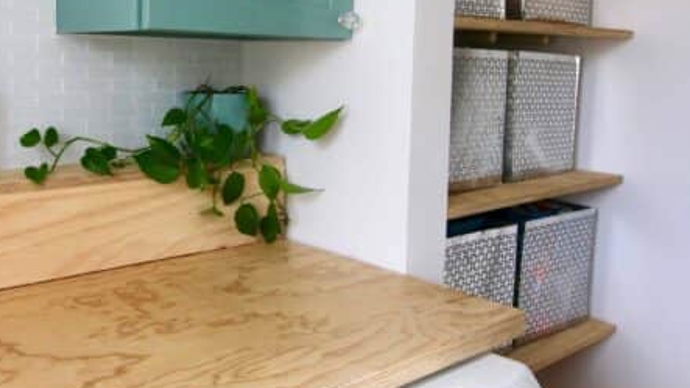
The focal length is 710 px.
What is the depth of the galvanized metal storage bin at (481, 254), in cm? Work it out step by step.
Endpoints: (494, 214), (494, 302)
Actual span ≈ 19.2 cm
Span in pixels = 302 − 214 = 88 px
Depth = focal length × actual span ÷ span in pixels = 710 × 19.2 ÷ 88 = 154.9 cm
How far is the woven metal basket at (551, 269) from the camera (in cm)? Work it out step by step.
Endpoints: (556, 203), (553, 332)
Actual span ≈ 32.4 cm
Span in pixels = √((556 − 553)² + (332 − 203)²) = 129 px
Depth = focal length × actual span ÷ span in pixels = 710 × 32.4 ÷ 129 = 178.3 cm
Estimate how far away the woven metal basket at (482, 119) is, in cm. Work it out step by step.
Endpoints: (481, 49), (475, 187)
Actual span ≈ 30.5 cm
Span in pixels = √((481 − 475)² + (187 − 49)²) = 138 px
Depth = focal length × actual span ÷ span in pixels = 710 × 30.5 ÷ 138 = 156.9 cm
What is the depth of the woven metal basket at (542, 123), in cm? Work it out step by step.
Endpoints: (544, 52), (540, 176)
Actual span ≈ 30.5 cm
Span in pixels = √((544 − 540)² + (176 − 52)²) = 124 px
Depth = focal length × actual span ÷ span in pixels = 710 × 30.5 ÷ 124 = 174.6 cm
